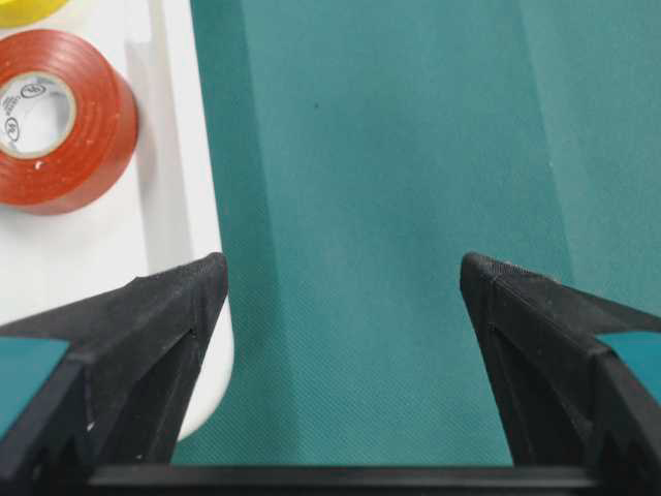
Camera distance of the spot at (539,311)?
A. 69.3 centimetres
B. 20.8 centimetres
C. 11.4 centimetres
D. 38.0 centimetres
C
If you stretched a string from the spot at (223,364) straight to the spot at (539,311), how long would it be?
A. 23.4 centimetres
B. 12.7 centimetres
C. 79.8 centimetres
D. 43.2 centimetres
B
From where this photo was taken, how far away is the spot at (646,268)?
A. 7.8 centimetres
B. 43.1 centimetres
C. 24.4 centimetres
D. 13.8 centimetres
C
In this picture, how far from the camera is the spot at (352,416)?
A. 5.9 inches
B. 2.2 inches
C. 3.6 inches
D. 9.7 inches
D
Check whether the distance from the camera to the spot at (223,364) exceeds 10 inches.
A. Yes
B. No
B
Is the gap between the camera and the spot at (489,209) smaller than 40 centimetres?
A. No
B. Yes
B
